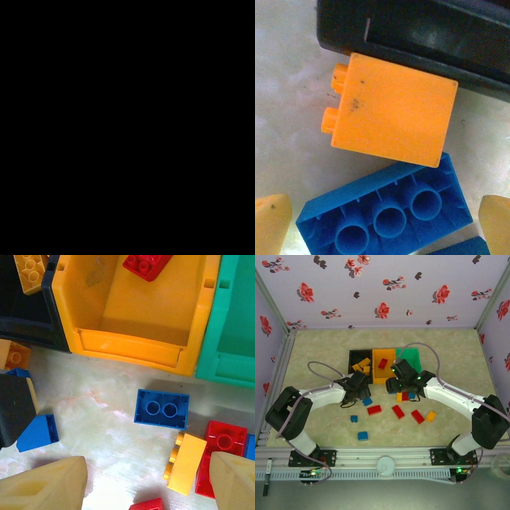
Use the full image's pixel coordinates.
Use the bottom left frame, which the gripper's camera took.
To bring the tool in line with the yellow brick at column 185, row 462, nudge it right.
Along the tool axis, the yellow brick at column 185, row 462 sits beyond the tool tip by 59 millimetres.
